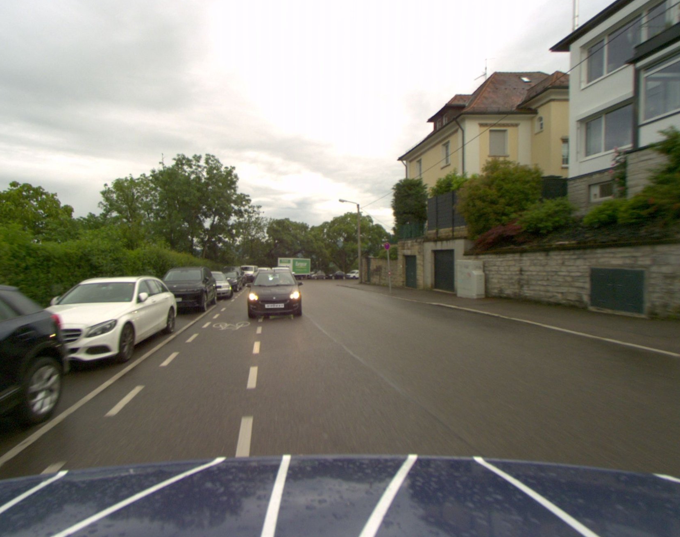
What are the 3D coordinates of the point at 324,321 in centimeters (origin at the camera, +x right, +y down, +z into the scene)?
(-54, 153, 1093)

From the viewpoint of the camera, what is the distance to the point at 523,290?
1450 cm

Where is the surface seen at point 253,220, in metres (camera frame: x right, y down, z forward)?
(-13.73, -7.39, 56.36)

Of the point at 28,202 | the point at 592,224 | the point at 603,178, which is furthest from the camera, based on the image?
the point at 28,202

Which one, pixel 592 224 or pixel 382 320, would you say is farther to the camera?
pixel 592 224

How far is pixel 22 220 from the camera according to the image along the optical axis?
889 inches

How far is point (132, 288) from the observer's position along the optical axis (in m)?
7.14

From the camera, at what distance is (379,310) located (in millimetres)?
14367

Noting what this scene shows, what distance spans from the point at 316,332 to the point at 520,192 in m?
11.2

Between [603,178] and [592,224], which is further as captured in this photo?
[603,178]

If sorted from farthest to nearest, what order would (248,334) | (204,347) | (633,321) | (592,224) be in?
(592,224)
(633,321)
(248,334)
(204,347)

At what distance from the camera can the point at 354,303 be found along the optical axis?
17.0 meters

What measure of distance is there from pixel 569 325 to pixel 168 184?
3395 cm

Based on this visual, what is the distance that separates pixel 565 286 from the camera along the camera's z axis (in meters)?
12.6

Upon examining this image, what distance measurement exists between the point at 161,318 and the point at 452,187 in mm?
18030

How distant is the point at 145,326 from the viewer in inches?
269

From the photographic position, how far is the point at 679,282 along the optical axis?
947 cm

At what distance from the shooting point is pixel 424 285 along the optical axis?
901 inches

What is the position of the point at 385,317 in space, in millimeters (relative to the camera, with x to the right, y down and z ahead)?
(1345, 1561, 12158)

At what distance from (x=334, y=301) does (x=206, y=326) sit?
8275 mm

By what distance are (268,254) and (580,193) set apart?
52.1m

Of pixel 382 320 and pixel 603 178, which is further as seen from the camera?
pixel 603 178

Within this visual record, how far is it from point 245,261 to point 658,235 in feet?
155
